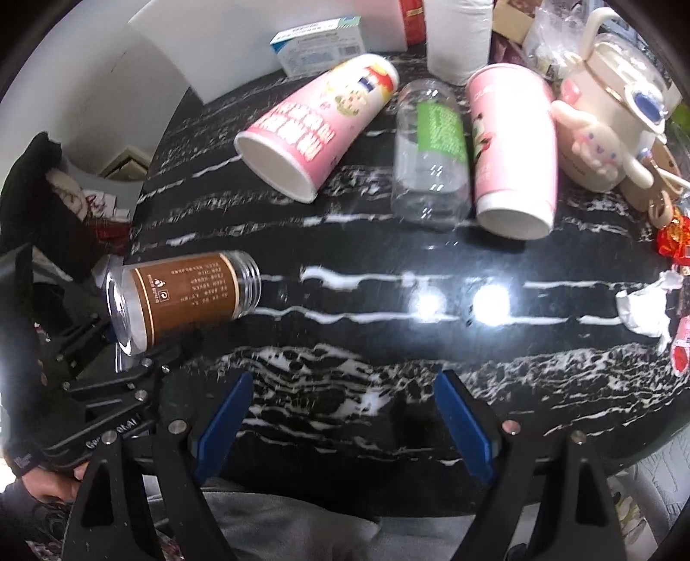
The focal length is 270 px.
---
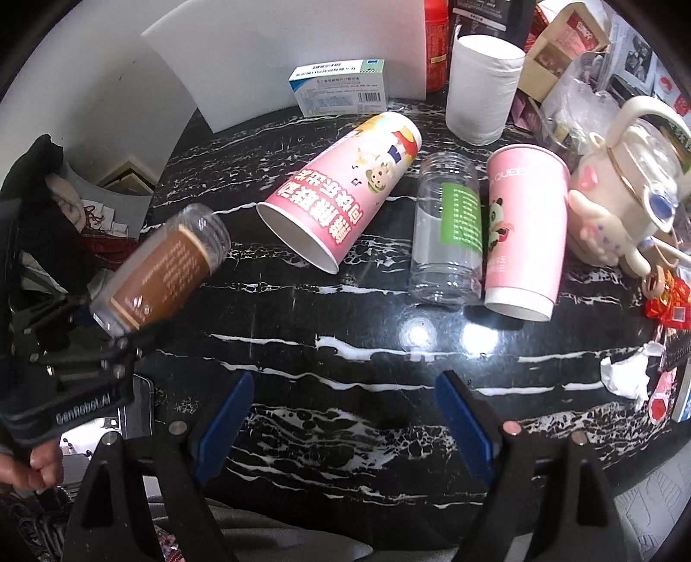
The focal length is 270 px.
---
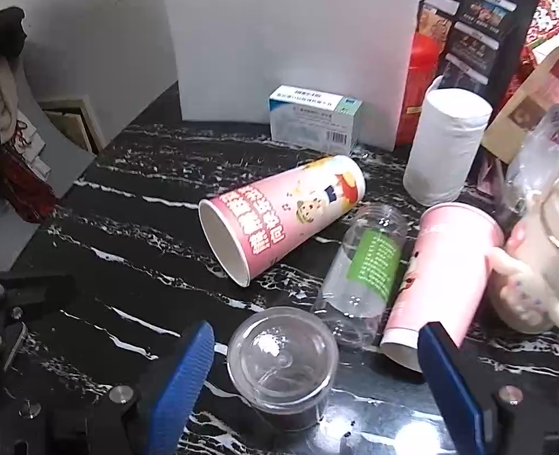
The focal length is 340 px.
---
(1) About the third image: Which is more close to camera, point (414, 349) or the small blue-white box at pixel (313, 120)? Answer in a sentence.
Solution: The closer one is point (414, 349).
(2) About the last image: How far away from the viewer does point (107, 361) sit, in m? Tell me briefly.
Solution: About 0.293m from the camera.
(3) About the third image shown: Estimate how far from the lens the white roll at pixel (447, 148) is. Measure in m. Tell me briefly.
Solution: 0.329m or so.
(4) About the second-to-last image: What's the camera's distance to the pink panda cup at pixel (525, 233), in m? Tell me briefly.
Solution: 0.161m.
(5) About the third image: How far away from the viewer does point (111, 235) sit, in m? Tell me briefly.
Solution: Maybe 0.399m.
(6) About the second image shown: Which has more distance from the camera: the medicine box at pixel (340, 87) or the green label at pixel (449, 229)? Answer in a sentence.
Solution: It's the medicine box.
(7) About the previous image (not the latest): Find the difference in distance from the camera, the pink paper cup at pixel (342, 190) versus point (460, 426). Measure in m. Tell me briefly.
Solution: Looks like 0.105m.
